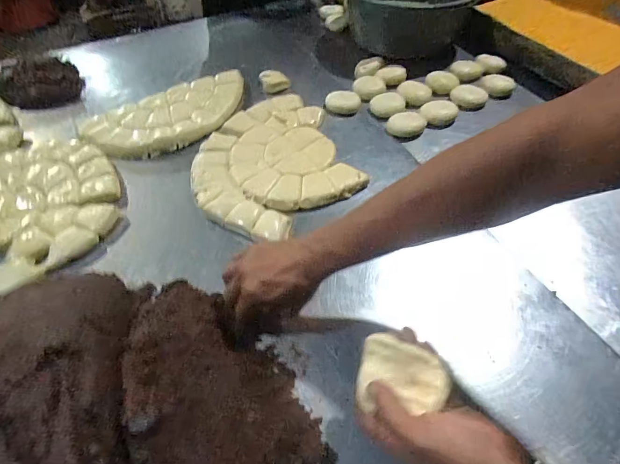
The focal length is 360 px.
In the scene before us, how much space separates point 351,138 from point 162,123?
1.136 ft

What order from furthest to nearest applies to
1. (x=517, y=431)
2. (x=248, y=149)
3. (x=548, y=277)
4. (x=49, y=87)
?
(x=49, y=87) → (x=248, y=149) → (x=548, y=277) → (x=517, y=431)

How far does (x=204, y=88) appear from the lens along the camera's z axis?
737 millimetres

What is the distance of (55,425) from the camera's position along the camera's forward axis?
0.271 meters

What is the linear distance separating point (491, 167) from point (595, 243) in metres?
0.312

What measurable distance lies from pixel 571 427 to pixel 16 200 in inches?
30.31

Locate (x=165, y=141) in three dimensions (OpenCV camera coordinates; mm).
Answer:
(-250, -157, 626)

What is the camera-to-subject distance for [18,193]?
1.840 ft

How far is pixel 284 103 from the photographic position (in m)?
0.670

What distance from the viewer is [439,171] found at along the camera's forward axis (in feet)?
0.964

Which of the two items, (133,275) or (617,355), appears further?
(133,275)

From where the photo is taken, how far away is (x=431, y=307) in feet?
1.424

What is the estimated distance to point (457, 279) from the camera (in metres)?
0.450

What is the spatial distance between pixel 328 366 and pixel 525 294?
0.255 metres

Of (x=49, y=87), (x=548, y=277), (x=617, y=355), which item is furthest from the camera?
(x=49, y=87)

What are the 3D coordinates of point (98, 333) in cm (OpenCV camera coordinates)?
(-20.0, 9.6, 34.3)

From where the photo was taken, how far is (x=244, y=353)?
1.300 feet

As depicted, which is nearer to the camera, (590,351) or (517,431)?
(517,431)

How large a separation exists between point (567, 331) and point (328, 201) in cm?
33.1

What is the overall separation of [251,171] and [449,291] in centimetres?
33.3

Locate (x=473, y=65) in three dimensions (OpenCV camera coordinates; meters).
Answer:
(0.335, -0.343, 0.741)

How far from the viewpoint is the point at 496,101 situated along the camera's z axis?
685 mm

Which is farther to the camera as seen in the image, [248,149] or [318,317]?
[248,149]
